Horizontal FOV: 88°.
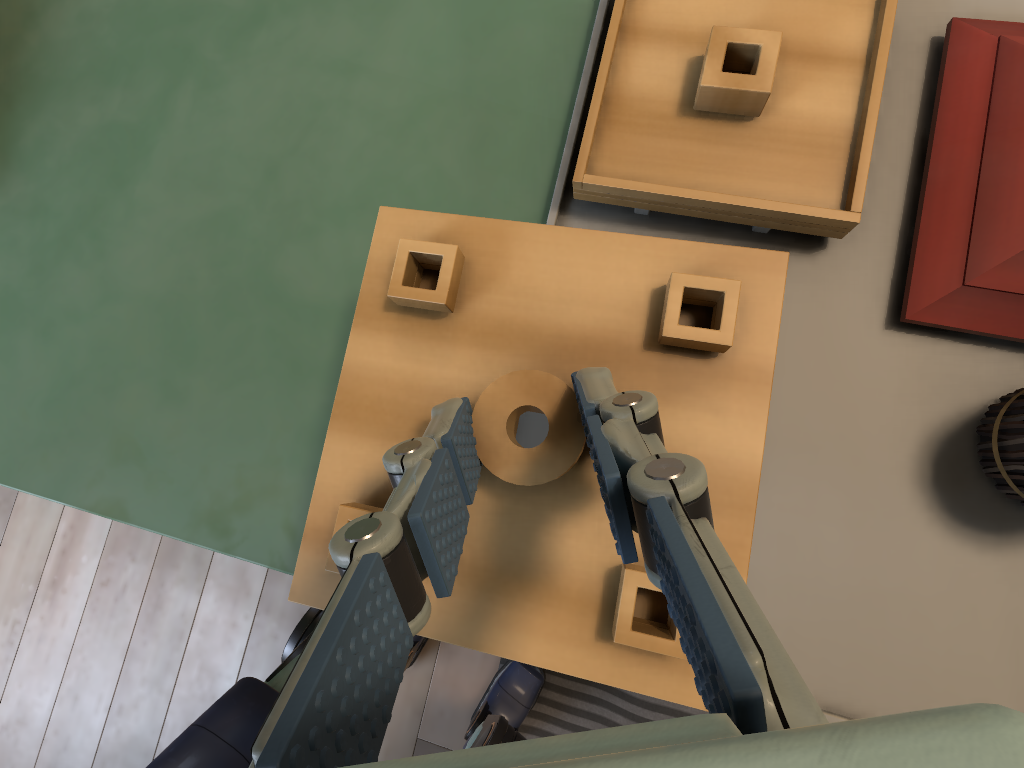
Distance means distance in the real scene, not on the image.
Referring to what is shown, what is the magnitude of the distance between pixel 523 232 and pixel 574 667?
0.163 m

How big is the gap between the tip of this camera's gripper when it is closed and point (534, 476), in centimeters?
1.6

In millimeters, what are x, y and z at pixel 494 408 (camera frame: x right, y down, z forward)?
(-6, 9, 184)

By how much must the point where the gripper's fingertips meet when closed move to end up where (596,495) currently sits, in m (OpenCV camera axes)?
(0.026, 0.022, 0.023)

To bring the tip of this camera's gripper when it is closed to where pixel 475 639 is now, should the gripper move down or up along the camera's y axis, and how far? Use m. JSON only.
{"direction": "down", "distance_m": 0.074}

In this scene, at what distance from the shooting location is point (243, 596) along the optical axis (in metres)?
1.184

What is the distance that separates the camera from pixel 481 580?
0.194 meters

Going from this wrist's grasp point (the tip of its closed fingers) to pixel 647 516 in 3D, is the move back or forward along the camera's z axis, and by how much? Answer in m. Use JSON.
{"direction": "back", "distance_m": 0.069}

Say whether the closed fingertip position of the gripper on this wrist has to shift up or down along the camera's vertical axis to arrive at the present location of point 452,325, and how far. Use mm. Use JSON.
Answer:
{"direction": "up", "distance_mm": 42}

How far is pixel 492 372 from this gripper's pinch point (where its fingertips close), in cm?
4.4

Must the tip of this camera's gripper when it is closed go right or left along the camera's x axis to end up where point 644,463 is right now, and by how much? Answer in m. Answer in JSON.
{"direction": "right", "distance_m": 0.024}

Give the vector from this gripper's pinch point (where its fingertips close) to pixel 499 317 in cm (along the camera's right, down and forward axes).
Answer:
(-1.0, -4.4, 3.9)

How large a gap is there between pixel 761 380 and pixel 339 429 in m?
0.161

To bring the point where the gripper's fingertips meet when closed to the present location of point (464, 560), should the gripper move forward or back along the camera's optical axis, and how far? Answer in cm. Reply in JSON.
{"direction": "forward", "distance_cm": 2.6}

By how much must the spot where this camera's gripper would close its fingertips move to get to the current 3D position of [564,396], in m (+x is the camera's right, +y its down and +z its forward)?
(0.013, -0.014, 0.012)

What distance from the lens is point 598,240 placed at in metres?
0.207

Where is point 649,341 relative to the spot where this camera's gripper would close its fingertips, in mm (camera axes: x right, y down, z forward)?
(47, -34, 28)

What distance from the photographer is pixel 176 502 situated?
11.97 inches

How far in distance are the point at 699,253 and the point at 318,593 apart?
0.638 feet

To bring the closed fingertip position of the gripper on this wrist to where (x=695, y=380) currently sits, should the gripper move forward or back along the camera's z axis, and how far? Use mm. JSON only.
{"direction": "forward", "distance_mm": 24}
